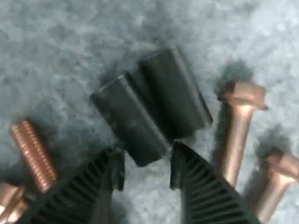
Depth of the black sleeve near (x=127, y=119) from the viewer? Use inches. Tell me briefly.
The black sleeve near (x=127, y=119) is at a depth of 4.1 inches.

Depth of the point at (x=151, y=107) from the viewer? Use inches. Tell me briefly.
The point at (x=151, y=107) is at a depth of 4.2 inches.

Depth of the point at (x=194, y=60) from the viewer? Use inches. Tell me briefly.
The point at (x=194, y=60) is at a depth of 4.8 inches.

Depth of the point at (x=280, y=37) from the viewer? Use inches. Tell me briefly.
The point at (x=280, y=37) is at a depth of 5.1 inches.

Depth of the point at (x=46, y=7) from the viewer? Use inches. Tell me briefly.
The point at (x=46, y=7) is at a depth of 4.4 inches.

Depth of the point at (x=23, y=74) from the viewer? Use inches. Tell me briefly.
The point at (x=23, y=74) is at a depth of 4.4 inches.

